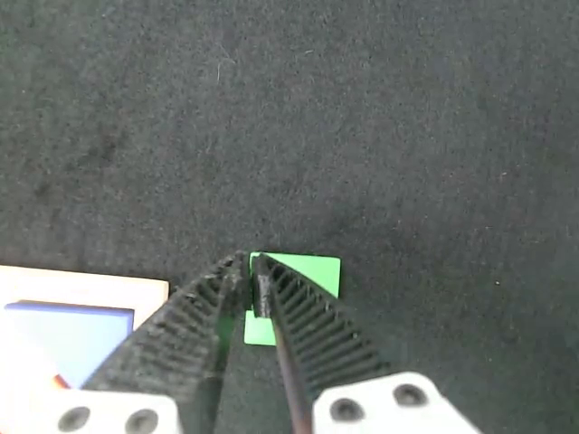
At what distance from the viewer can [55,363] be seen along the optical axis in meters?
0.157

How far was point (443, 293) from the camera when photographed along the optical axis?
0.570 feet

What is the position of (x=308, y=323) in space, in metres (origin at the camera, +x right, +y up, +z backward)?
(0.006, -0.028, -0.102)

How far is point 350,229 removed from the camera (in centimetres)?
17.1

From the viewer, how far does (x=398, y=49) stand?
174mm

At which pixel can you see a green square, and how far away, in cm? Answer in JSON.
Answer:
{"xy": [324, 272], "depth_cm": 16.6}

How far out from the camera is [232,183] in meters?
0.168

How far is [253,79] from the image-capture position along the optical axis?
0.169 meters

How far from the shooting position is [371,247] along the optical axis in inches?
6.76

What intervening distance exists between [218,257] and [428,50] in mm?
124

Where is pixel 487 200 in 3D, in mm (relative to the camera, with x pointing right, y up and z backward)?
(87, 5, -176)

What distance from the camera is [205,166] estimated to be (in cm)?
16.7

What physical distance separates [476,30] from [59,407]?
0.641ft

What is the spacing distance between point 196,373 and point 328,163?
0.108m
